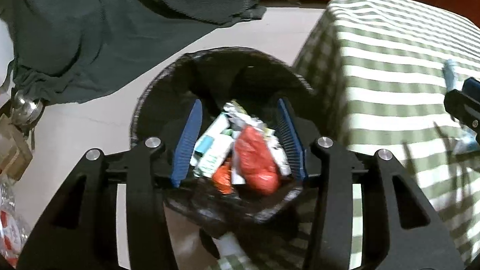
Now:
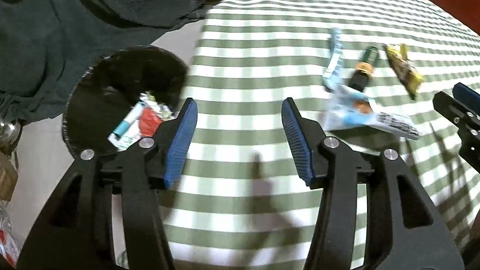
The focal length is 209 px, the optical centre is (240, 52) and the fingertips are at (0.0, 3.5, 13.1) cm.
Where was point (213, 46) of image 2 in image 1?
[361, 66]
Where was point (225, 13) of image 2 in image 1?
[355, 27]
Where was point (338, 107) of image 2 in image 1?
[464, 134]
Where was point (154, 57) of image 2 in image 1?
[256, 64]
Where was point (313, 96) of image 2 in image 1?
[447, 124]
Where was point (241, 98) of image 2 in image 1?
[401, 125]
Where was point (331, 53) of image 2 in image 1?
[448, 83]
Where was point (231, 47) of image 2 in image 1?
[377, 69]
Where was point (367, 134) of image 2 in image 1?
[473, 157]
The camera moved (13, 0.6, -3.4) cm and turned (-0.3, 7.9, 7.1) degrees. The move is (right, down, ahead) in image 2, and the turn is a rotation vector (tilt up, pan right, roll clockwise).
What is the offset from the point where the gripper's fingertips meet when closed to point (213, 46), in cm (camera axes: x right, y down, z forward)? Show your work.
Match in image 1: (361, 66)
Lens distortion: too large to triangulate
Depth ≈ 23.9 cm
Right of the camera = (x − centre x) × depth / focal length = (213 − 240) × 23.9 / 209 = -3.1 cm
Down from the camera = (y − centre y) × depth / focal length = (46 − 52) × 23.9 / 209 = -0.7 cm
Offset = (right, down, depth) − fingertips = (-3.1, -0.7, 23.9) − (0.0, 3.5, 13.1) = (-3.1, -4.2, 10.8) cm
If I closed now, would that point be between the fingertips? no
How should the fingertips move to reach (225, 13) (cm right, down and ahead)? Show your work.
Match in image 1: (355, 27)
Lens distortion: too large to triangulate
Depth ≈ 29.2 cm
Right of the camera = (x − centre x) × depth / focal length = (225 − 240) × 29.2 / 209 = -2.1 cm
Down from the camera = (y − centre y) × depth / focal length = (13 − 52) × 29.2 / 209 = -5.4 cm
Offset = (right, down, depth) − fingertips = (-2.1, -5.4, 29.2) − (0.0, 3.5, 13.1) = (-2.1, -8.9, 16.1) cm
If I closed now, would that point be between the fingertips? no
